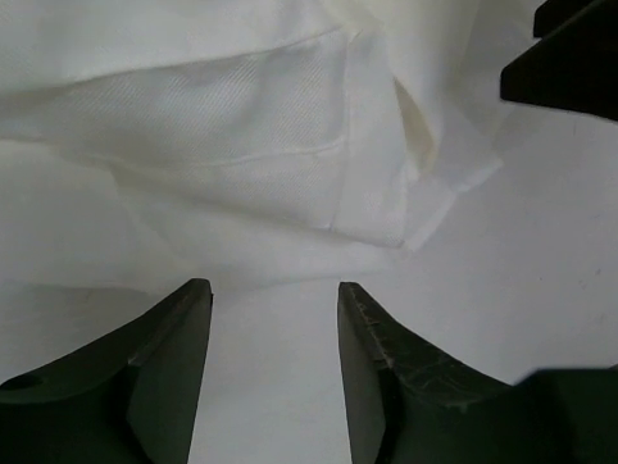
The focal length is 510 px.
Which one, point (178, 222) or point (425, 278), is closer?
point (178, 222)

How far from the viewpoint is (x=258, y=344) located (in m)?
0.260

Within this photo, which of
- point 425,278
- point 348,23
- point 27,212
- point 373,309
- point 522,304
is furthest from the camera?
point 522,304

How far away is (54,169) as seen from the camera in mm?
187

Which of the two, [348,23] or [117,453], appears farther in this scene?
[348,23]

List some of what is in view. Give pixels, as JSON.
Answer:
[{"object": "clothing", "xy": [210, 117]}]

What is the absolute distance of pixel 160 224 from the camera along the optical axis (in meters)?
0.210

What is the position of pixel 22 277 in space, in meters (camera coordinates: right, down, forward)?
(-0.114, 0.018, 0.194)

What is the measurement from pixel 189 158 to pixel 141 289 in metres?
0.070

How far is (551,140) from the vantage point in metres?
0.318

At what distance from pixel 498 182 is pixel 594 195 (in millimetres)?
102

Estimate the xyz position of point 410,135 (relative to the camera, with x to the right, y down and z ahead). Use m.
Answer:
(0.047, -0.045, 0.236)

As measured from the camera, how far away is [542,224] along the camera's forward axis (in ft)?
1.122

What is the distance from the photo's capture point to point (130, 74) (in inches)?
6.37

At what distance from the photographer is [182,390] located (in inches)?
4.58

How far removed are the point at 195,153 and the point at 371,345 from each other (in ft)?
0.375

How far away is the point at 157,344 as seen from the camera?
3.74 inches

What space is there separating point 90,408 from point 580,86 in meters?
0.173
